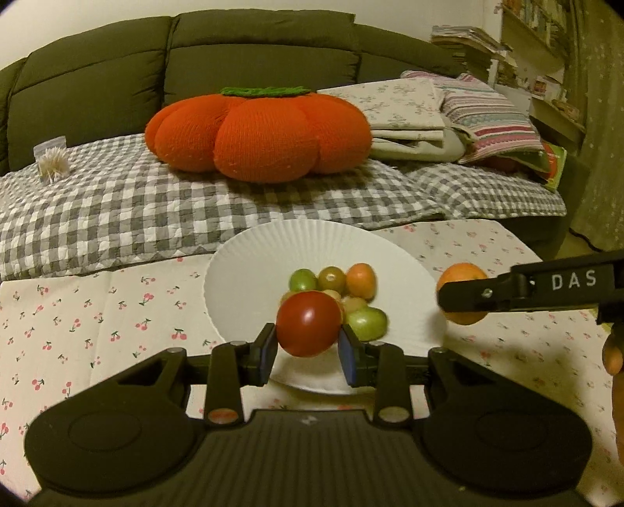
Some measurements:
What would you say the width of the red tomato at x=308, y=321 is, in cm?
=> 3.3
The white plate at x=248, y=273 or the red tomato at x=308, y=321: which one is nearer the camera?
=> red tomato
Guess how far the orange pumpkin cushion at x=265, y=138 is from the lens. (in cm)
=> 31.0
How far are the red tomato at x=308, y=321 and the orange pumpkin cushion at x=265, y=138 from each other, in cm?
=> 24.6
